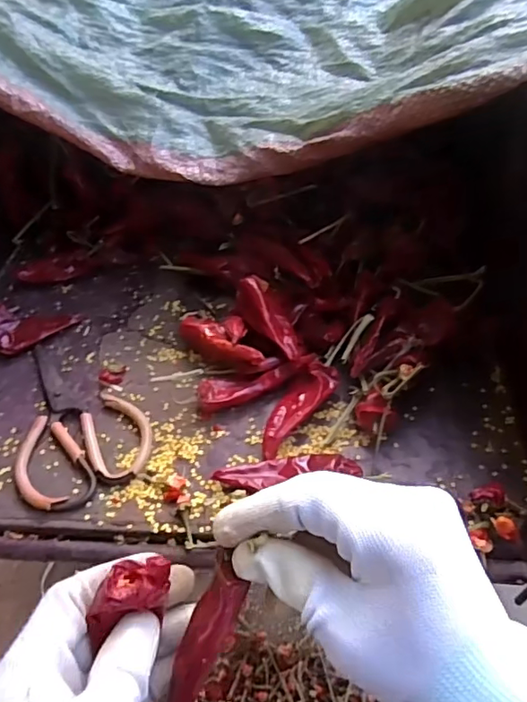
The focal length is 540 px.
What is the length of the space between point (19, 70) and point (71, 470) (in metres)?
0.40

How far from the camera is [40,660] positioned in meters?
0.22

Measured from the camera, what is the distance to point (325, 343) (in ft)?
1.60

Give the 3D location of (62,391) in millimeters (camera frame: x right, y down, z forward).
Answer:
(-183, 37, 490)

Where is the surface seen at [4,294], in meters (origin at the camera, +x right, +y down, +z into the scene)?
(-0.291, -0.064, 0.604)

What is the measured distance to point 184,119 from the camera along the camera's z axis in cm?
52.8

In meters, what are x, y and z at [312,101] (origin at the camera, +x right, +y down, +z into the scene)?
(0.046, -0.233, 0.503)

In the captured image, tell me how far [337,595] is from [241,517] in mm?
49

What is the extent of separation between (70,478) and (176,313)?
20.0 cm

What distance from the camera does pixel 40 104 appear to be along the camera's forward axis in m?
0.50

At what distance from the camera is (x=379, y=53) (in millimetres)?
523

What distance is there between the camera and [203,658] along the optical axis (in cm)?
23.9

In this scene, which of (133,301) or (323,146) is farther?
(133,301)

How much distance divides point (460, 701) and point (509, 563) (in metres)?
0.20

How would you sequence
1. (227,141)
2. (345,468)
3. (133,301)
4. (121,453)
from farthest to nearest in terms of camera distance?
1. (133,301)
2. (227,141)
3. (121,453)
4. (345,468)

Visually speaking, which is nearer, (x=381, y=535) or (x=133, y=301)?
(x=381, y=535)

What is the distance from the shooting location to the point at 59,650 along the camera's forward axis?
0.743 ft

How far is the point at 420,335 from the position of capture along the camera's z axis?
468 millimetres

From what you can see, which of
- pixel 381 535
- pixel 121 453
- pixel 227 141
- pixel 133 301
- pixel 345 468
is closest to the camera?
pixel 381 535

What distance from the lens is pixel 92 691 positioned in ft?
0.71

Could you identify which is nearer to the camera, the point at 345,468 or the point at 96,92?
the point at 345,468

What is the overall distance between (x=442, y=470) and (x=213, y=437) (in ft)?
0.60

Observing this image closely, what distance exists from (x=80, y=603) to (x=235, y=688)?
1.701ft
